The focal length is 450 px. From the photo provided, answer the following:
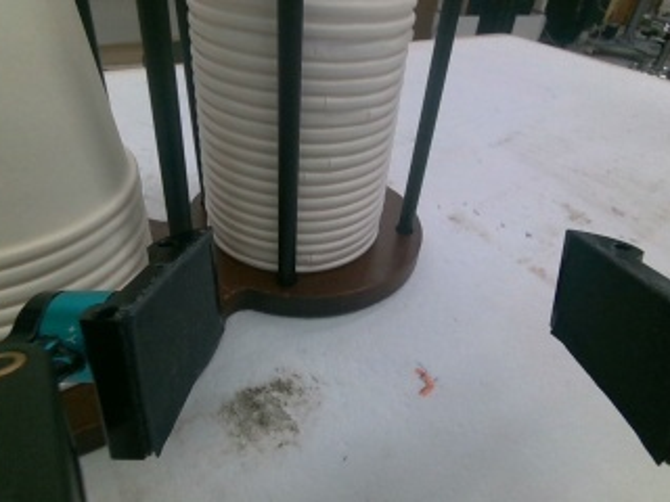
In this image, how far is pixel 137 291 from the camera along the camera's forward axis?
74mm

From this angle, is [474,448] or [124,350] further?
[474,448]

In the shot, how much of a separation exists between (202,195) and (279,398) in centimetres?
11.2

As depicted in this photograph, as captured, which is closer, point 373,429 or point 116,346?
point 116,346

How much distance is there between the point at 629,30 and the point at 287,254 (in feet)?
14.818

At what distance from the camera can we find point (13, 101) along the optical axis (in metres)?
0.093

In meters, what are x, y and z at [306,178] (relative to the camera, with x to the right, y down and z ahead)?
(-0.009, -0.024, 0.154)

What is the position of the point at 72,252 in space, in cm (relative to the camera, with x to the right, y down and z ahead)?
(-6.4, 0.0, 11.1)

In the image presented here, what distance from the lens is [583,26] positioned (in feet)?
11.566

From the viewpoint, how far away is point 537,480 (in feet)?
0.430

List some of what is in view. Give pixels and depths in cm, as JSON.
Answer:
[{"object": "small orange fleck", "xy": [426, 379], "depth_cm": 15.6}]

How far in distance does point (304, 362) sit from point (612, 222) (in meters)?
0.204

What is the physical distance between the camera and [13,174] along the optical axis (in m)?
0.098

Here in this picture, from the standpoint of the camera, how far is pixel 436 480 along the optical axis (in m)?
0.128

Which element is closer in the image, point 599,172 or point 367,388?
point 367,388

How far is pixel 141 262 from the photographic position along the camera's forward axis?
12.8 centimetres

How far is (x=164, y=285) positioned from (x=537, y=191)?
0.841 ft

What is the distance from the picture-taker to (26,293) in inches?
4.21
